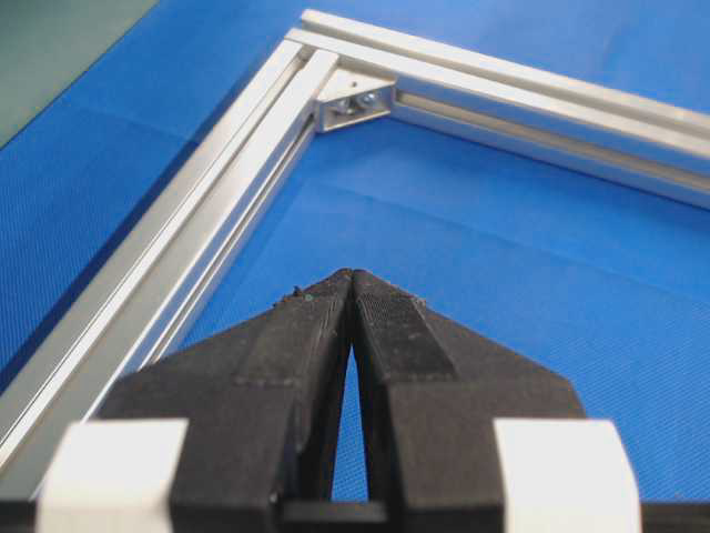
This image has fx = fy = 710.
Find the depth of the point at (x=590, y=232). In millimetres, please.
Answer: That's 311 millimetres.
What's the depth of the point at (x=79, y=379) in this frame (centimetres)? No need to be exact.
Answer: About 22 centimetres.
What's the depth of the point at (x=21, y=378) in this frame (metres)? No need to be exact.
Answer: It's 0.22 metres away.
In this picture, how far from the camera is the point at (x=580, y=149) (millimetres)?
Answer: The depth is 328 millimetres.
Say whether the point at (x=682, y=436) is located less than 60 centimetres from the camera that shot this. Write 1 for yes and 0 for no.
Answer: 1
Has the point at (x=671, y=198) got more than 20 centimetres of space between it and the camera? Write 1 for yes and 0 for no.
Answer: 1
